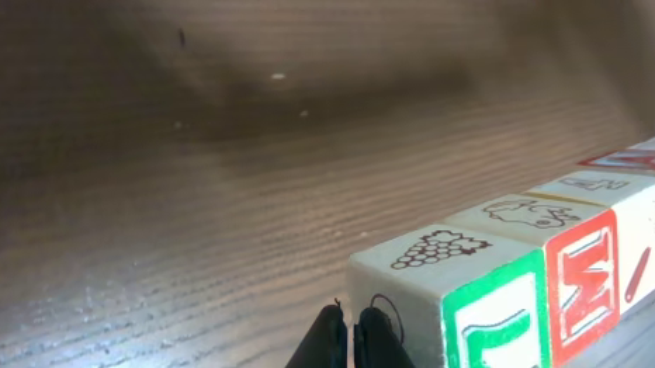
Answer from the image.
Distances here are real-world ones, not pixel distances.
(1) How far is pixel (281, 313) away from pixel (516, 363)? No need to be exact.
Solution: Approximately 11 centimetres.
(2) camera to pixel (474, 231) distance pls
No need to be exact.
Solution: Approximately 11 centimetres.
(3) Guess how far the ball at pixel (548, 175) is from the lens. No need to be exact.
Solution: I don't see the ball anywhere in the frame.
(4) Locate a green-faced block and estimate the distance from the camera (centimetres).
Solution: (498, 336), 9 centimetres
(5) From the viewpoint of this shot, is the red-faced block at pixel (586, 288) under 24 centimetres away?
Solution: Yes.
